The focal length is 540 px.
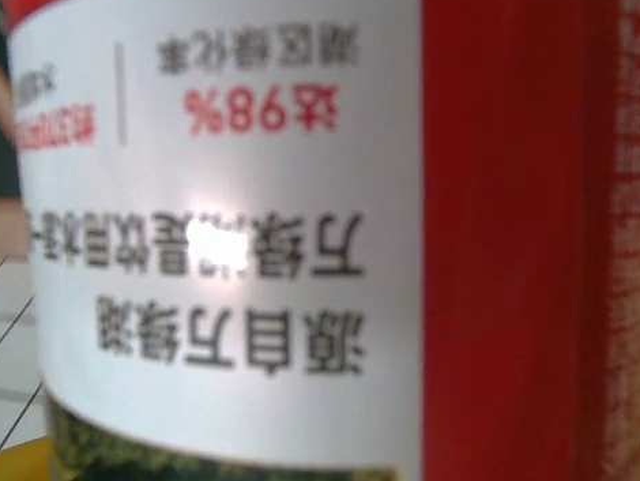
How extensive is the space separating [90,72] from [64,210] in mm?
14

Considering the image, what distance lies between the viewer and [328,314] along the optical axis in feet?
0.162

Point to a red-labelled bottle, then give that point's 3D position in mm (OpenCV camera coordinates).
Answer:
(302, 235), at (-2, -1, 49)

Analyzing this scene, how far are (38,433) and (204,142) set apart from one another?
629 millimetres

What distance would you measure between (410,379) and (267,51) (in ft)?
0.107

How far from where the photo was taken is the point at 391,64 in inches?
1.87

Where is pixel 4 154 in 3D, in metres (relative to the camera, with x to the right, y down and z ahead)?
(-0.370, -0.101, 0.631)

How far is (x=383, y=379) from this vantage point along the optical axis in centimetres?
5.0

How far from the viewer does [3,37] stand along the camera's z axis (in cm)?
50.9

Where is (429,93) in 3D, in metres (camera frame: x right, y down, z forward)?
(0.010, -0.013, 0.048)

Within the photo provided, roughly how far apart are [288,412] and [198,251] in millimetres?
17

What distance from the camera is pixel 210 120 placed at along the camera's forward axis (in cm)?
4.8

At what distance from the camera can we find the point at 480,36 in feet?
0.158

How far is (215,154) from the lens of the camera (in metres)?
0.049

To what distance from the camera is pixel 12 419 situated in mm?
589
